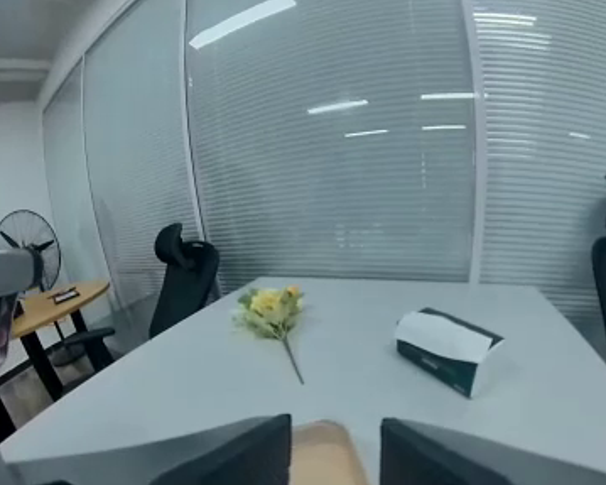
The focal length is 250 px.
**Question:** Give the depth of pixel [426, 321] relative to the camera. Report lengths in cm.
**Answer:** 35.9 cm.

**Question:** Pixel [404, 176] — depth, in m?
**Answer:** 0.752 m.

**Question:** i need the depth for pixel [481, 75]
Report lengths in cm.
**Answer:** 59.0 cm.

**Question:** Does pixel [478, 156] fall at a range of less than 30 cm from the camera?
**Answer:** No.

